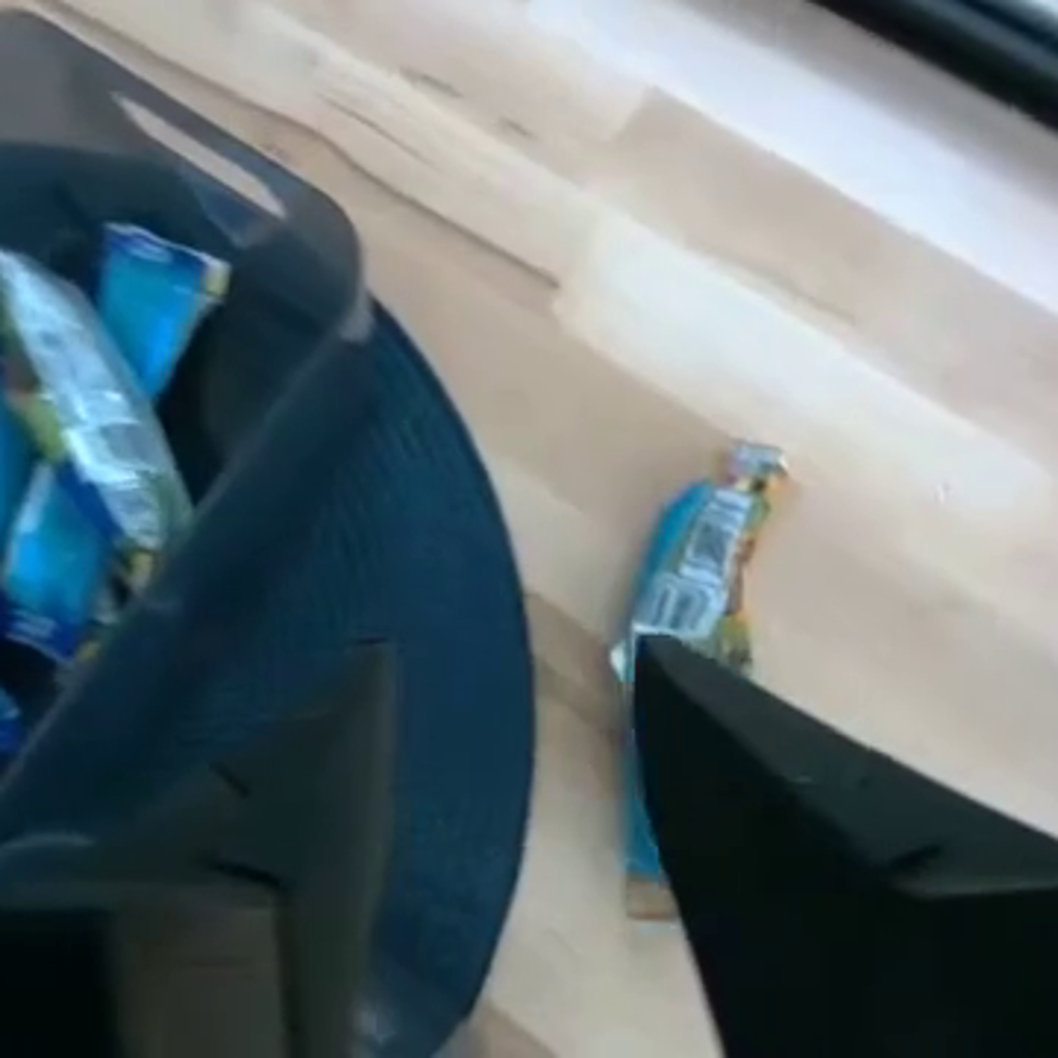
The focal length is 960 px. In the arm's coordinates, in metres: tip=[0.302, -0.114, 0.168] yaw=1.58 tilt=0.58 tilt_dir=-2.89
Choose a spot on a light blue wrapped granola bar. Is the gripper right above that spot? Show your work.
Light blue wrapped granola bar: at (689, 589)
Where the gripper would land: (571, 707)
Error right in the picture ≈ 0.033 m
Error up in the picture ≈ 0.032 m
Picture right, in the arm's axes = (cos(yaw), sin(yaw)) = (cos(1.58), sin(1.58)) = (-0.009, 1.000)
Picture up, in the arm's axes = (-sin(yaw), cos(yaw)) = (-1.000, -0.009)
Move = error right · picture right + error up · picture up = 0.033 · (-0.009, 1.000) + 0.032 · (-1.000, -0.009) = (-0.032, 0.033) m
Target = tip + move = (0.302, -0.114) + (-0.032, 0.033) = (0.270, -0.081) m
Distance to move = √((-0.032)² + 0.033²) = 0.046 m
Lined up (within 0.02 m)? 0.046 ≥ 0.02, so no
